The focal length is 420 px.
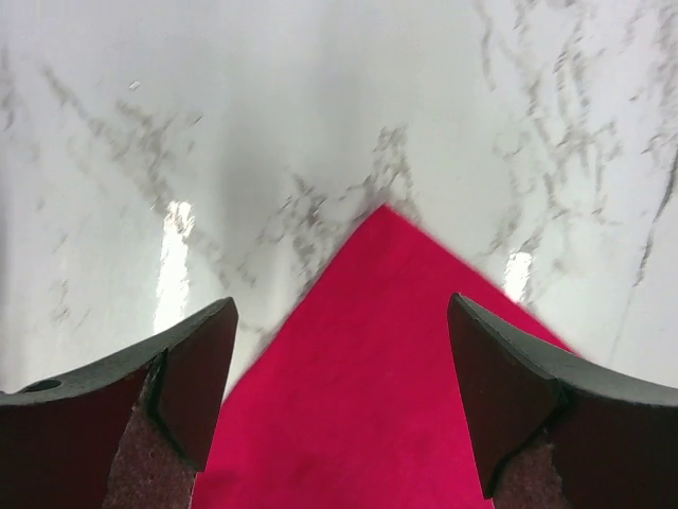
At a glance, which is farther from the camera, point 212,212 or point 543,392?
point 212,212

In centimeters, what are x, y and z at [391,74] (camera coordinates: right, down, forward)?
(2.0, -8.0, 18.1)

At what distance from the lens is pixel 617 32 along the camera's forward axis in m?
0.194

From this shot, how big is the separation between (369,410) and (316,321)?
55mm

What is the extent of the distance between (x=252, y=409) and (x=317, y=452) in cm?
4.0

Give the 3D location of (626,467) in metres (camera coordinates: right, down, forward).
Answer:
(0.040, 0.030, 0.057)

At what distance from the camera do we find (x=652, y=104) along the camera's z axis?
0.674 ft

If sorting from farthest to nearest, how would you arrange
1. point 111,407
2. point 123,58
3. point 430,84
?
point 430,84, point 123,58, point 111,407

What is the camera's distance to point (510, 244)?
20.8 cm

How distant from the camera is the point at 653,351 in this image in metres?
0.238

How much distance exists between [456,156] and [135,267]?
0.153 metres

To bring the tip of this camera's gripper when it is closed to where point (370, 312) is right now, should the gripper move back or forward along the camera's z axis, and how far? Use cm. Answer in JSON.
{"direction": "forward", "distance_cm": 5.1}

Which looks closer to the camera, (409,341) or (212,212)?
(212,212)

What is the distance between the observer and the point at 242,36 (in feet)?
0.551

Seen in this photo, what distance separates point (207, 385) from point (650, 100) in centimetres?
24.0

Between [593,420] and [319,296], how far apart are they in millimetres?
143

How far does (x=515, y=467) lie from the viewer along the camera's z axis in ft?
0.299

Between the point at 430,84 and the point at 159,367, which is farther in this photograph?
the point at 430,84

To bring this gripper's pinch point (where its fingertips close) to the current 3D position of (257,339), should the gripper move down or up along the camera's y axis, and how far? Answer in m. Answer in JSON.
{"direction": "down", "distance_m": 0.021}

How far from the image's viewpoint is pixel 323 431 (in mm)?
207

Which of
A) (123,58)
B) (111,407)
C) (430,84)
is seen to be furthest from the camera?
(430,84)

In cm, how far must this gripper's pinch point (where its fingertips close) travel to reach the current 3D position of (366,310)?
5.3

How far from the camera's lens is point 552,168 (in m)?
0.203

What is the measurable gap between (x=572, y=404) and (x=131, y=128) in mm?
177

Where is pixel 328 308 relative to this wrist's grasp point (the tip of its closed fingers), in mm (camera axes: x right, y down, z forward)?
(-6, 6, 48)

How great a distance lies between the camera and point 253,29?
168mm

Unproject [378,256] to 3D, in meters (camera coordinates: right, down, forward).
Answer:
(0.016, 0.000, 0.196)
